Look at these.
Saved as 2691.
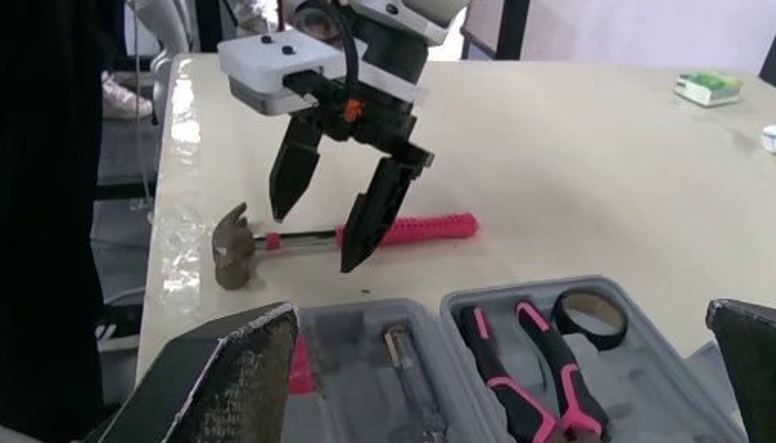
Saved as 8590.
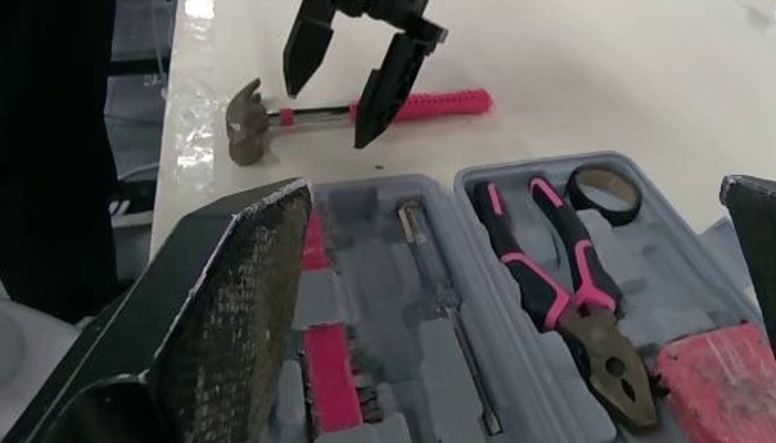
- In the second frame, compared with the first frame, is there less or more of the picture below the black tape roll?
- More.
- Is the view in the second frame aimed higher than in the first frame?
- No.
